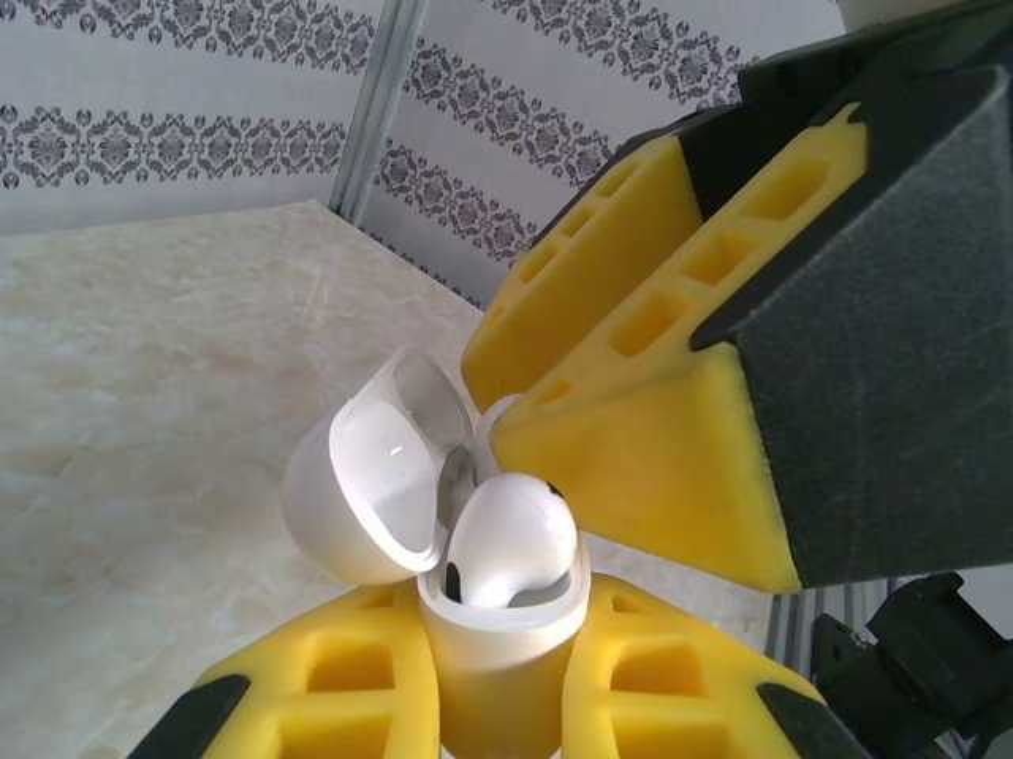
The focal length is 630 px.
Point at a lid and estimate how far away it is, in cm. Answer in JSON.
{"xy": [360, 489], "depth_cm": 7.1}
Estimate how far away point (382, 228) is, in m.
0.898
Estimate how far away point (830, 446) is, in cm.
6.9
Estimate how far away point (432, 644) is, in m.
0.072
